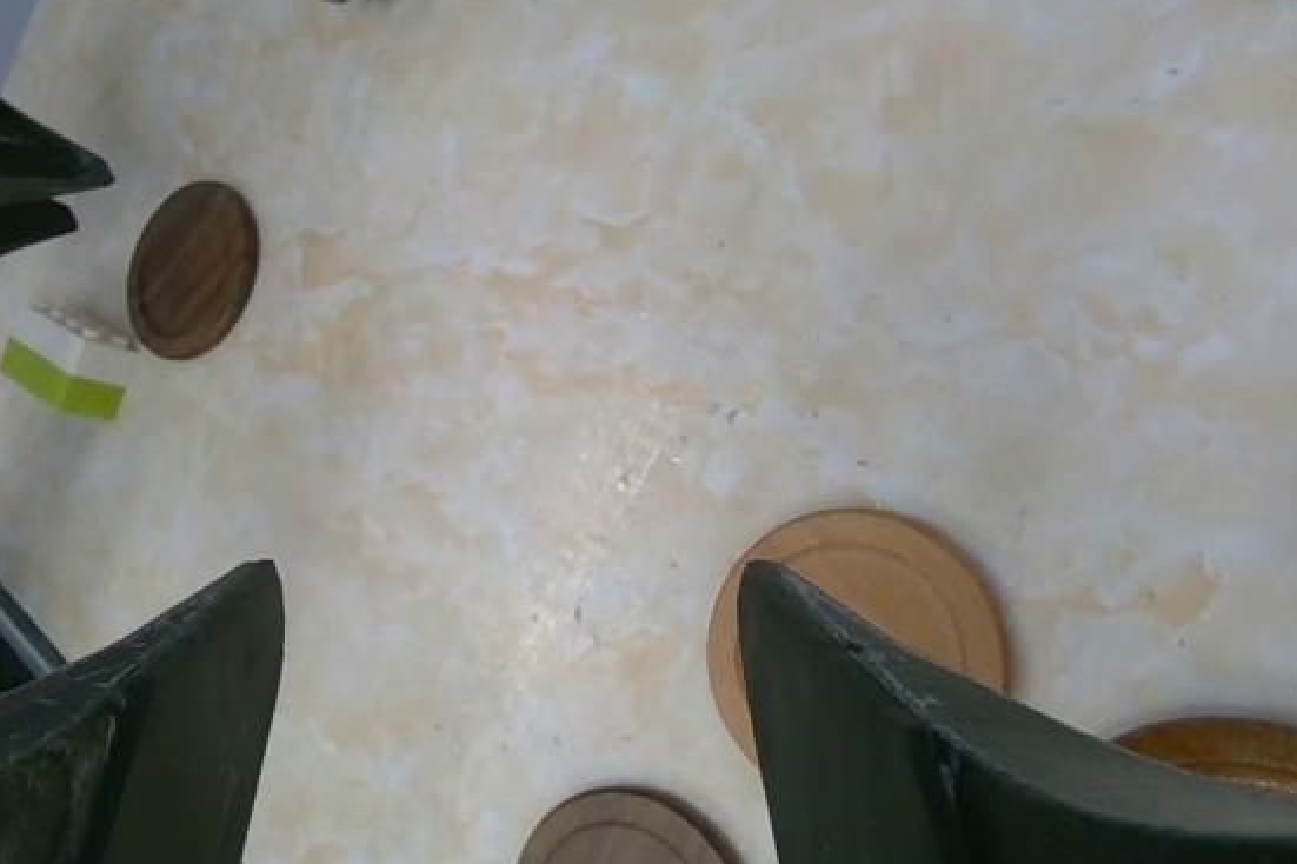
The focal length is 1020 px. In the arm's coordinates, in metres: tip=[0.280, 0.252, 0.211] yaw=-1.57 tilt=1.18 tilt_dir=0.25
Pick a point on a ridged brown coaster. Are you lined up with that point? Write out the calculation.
Ridged brown coaster: pixel (1267, 754)
Where the gripper would land if lowered vertically: (853, 638)
Offset right in the picture ~ 0.101 m
Offset up in the picture ~ -0.032 m
Picture right, in the arm's axes = (cos(yaw), sin(yaw)) = (cos(-1.57), sin(-1.57)) = (0.001, -1.000)
Picture up, in the arm's axes = (-sin(yaw), cos(yaw)) = (1.000, 0.001)
Move = offset right * picture right + offset up * picture up = 0.101 * (0.001, -1.000) + (-0.032) * (1.000, 0.001) = (-0.032, -0.101) m
New position = tip + move = (0.280, 0.252) + (-0.032, -0.101) = (0.248, 0.151) m
Distance to move = sqrt((-0.032)**2 + (-0.101)**2) = 0.106 m
Lined up (within 0.02 m)? 0.106 >= 0.02, so no
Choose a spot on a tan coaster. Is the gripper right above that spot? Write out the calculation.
Tan coaster: pixel (872, 559)
Where the gripper would land if lowered vertically: (853, 638)
Offset right in the picture ~ 0.008 m
Offset up in the picture ~ 0.023 m
Picture right, in the arm's axes = (cos(yaw), sin(yaw)) = (cos(-1.57), sin(-1.57)) = (0.001, -1.000)
Picture up, in the arm's axes = (-sin(yaw), cos(yaw)) = (1.000, 0.001)
Move = offset right * picture right + offset up * picture up = 0.008 * (0.001, -1.000) + 0.023 * (1.000, 0.001) = (0.023, -0.008) m
New position = tip + move = (0.280, 0.252) + (0.023, -0.008) = (0.303, 0.244) m
Distance to move = sqrt(0.023**2 + (-0.008)**2) = 0.024 m
Lined up (within 0.02 m)? 0.024 >= 0.02, so no
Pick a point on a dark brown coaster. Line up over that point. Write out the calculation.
Dark brown coaster: pixel (194, 271)
Where the gripper would land if lowered vertically: (853, 638)
Offset right in the picture ~ -0.303 m
Offset up in the picture ~ 0.183 m
Picture right, in the arm's axes = (cos(yaw), sin(yaw)) = (cos(-1.57), sin(-1.57)) = (0.001, -1.000)
Picture up, in the arm's axes = (-sin(yaw), cos(yaw)) = (1.000, 0.001)
Move = offset right * picture right + offset up * picture up = -0.303 * (0.001, -1.000) + 0.183 * (1.000, 0.001) = (0.183, 0.303) m
New position = tip + move = (0.280, 0.252) + (0.183, 0.303) = (0.463, 0.555) m
Distance to move = sqrt(0.183**2 + 0.303**2) = 0.354 m
Lined up already (within 0.02 m)? 0.354 >= 0.02, so no
